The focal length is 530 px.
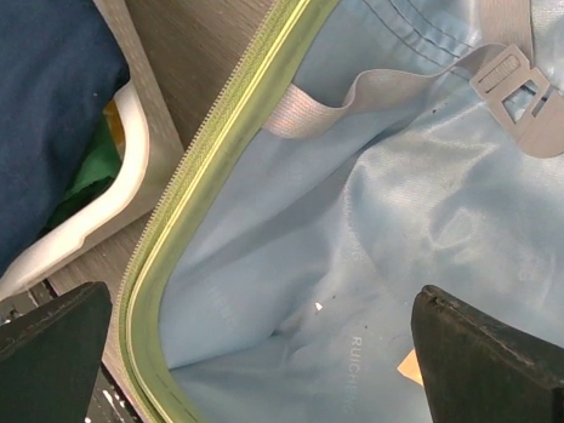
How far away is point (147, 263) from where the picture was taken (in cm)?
22.9

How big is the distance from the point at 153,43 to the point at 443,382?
0.35m

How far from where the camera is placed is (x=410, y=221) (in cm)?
27.5

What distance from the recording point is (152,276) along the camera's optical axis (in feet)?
0.77

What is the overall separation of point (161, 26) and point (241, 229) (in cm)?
21.5

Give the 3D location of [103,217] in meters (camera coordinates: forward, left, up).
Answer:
(0.264, 0.091, -0.003)

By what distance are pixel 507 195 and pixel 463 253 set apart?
0.04 meters

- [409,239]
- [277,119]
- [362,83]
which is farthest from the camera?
[409,239]

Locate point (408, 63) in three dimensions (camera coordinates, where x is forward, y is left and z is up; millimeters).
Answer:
(282, -66, 78)

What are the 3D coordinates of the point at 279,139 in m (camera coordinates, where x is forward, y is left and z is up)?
(0.239, 0.001, 0.032)

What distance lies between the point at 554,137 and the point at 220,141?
168 mm

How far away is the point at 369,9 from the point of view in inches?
9.40

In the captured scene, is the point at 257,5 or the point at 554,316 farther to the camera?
the point at 257,5

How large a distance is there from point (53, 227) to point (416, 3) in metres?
0.22

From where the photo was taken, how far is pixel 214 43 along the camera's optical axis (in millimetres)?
373

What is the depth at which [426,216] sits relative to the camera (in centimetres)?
27.1

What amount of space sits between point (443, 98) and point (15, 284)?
0.26 metres

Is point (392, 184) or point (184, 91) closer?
point (392, 184)

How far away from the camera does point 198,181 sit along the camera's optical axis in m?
0.22

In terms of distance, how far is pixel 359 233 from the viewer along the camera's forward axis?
29.5cm

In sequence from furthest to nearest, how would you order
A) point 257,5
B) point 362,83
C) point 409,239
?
point 257,5
point 409,239
point 362,83

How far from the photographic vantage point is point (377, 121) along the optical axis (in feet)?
0.90

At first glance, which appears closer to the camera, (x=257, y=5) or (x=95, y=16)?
(x=95, y=16)
